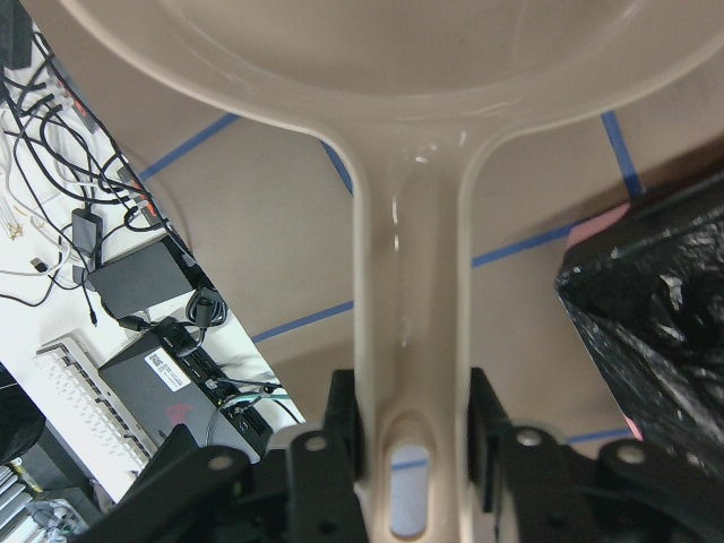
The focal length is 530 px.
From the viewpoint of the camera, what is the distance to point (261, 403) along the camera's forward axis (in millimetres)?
835

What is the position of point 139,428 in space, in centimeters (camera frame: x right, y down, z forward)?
(-40.4, 27.6, 92.2)

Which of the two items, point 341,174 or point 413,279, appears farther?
point 341,174

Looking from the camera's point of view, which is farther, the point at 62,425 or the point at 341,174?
the point at 62,425

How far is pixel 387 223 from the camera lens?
148mm

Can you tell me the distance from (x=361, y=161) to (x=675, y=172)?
0.393m

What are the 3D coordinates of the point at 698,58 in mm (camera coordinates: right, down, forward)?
(91, -59, 147)

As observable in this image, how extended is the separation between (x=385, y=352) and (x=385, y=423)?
0.78 inches

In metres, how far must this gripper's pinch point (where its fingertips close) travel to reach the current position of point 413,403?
0.011

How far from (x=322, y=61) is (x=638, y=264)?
310 millimetres

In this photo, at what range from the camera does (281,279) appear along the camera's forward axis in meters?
0.623

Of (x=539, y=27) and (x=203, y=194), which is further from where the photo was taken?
(x=203, y=194)

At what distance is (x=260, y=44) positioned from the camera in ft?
0.624

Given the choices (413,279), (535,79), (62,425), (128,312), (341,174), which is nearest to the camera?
(413,279)

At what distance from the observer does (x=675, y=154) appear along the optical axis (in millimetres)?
435

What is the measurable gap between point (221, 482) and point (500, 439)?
0.058 meters

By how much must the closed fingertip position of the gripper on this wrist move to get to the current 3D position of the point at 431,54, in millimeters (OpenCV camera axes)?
(11, -119, 37)

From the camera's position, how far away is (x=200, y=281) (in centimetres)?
73.9

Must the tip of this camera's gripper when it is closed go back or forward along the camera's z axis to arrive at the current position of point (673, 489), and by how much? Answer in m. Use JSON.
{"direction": "back", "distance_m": 0.066}

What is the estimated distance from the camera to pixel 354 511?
8.1 cm

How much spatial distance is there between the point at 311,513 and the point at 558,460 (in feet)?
0.167

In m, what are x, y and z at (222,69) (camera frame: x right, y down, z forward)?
(-0.051, -0.069, 0.181)

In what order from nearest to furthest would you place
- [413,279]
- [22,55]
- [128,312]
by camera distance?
[413,279] → [22,55] → [128,312]

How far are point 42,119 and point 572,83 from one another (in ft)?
2.462

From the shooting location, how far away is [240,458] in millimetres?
105

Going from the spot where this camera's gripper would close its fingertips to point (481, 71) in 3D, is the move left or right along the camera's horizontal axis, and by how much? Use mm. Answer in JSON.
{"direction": "right", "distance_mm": 30}

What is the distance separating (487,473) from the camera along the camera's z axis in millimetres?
121
